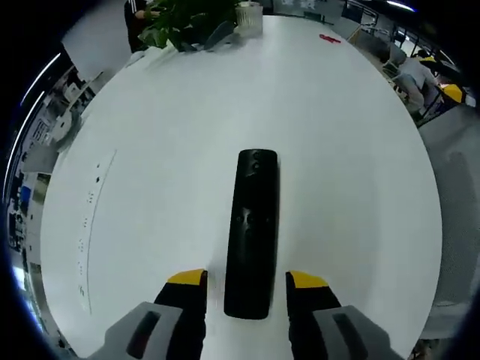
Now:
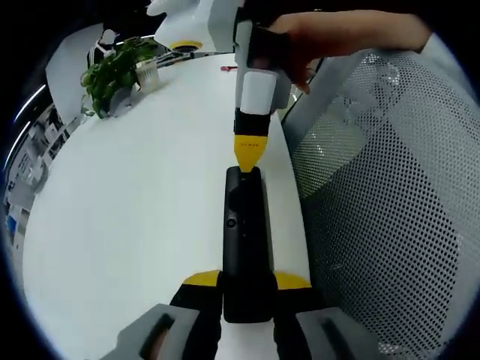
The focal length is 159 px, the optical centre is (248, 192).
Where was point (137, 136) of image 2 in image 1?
[299, 85]
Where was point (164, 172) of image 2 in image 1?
[376, 148]
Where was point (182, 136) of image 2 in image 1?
[365, 111]
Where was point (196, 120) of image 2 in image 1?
[363, 97]
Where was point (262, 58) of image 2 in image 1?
out of view
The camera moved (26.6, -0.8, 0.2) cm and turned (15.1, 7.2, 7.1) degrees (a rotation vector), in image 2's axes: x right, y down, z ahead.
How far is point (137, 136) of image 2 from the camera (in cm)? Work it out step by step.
Same point in image 1: (299, 85)
Lens distortion: too large to triangulate
Depth ≈ 25.4 cm
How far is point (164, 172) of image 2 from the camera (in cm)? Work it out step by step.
Same point in image 1: (376, 148)
Lens distortion: too large to triangulate
Depth ≈ 19.3 cm
